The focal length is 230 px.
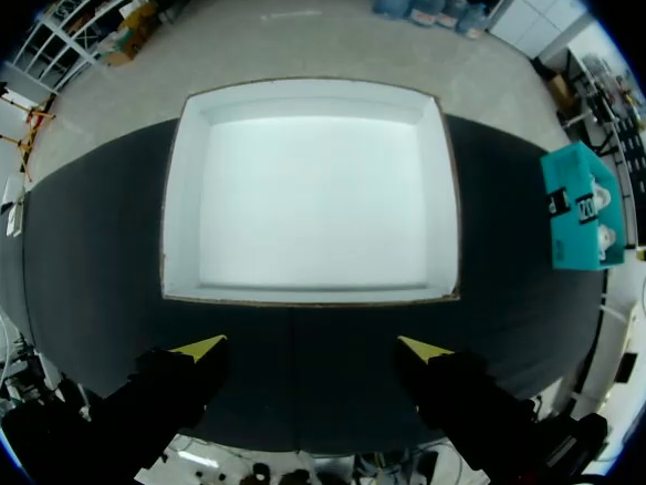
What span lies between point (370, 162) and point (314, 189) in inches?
4.00

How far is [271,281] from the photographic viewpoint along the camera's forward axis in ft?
1.124

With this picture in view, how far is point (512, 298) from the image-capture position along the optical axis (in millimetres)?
359

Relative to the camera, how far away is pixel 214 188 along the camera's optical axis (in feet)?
1.134

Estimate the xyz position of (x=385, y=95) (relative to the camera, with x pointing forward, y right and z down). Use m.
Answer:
(0.291, 0.095, -0.219)

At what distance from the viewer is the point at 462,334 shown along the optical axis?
0.353 metres

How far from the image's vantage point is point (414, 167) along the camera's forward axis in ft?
1.184

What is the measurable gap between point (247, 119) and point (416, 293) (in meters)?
0.389

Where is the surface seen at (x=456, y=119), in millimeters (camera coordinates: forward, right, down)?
(373, 274, -254)

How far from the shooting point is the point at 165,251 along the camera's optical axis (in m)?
0.246

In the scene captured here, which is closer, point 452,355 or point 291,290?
point 452,355

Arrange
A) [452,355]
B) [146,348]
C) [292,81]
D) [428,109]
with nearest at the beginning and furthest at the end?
[452,355]
[292,81]
[428,109]
[146,348]

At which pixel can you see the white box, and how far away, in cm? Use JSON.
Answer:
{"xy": [308, 191], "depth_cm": 35.2}

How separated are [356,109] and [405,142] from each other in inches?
3.97

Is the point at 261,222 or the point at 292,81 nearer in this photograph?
the point at 292,81

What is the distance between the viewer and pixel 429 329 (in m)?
0.352

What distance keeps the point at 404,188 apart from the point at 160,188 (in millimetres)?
429

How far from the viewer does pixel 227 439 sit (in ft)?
1.078
